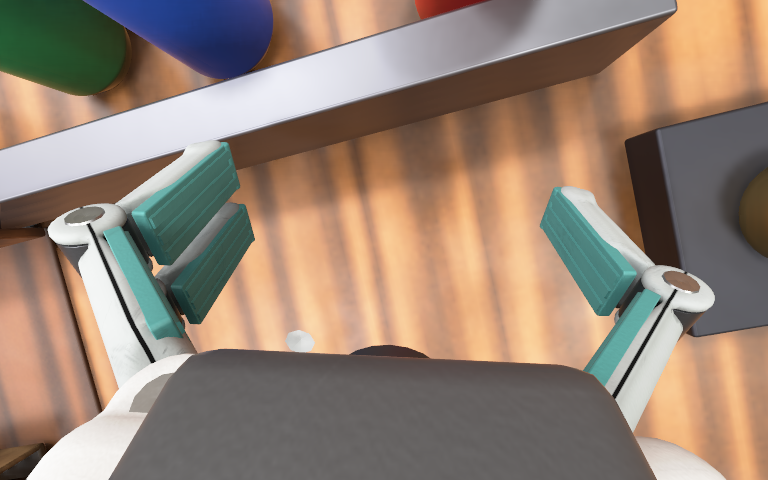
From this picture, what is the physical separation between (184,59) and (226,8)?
0.133 feet

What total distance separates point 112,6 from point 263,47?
0.251ft

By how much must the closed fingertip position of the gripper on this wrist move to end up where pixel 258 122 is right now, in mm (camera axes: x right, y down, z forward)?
(-62, -39, 22)

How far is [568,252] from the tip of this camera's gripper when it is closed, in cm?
6.6

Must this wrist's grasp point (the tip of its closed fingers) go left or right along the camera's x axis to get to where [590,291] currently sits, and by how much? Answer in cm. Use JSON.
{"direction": "right", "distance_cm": 5.9}

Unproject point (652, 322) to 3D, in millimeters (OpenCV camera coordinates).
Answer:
(60, 19, 74)

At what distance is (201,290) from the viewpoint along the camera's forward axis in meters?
0.11

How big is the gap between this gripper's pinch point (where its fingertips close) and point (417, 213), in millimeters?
79

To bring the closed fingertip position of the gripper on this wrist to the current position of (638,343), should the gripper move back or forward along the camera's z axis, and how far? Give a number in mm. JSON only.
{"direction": "back", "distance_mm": 62}

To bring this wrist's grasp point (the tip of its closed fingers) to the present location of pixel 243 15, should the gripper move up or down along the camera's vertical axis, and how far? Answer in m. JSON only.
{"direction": "up", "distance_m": 0.100}

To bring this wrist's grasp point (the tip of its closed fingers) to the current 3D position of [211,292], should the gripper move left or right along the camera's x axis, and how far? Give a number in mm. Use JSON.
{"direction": "left", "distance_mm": 63}

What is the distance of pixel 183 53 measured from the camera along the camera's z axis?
17.1 cm

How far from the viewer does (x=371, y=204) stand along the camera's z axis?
211 millimetres

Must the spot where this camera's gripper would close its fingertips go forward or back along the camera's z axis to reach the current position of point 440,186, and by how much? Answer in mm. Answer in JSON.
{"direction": "forward", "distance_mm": 74}

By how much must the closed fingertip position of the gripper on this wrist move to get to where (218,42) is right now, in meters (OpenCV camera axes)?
(-0.089, -0.086, 0.038)

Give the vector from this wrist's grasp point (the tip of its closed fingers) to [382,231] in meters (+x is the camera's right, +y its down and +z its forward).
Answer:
(-0.005, 0.010, 0.080)

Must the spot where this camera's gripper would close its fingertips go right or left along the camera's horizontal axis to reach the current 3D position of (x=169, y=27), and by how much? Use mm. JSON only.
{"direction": "left", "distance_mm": 101}

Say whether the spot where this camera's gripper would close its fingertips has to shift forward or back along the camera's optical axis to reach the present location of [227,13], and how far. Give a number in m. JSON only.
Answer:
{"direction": "forward", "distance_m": 0.029}

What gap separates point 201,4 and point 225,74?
0.05 m

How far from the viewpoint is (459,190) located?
20.4 cm
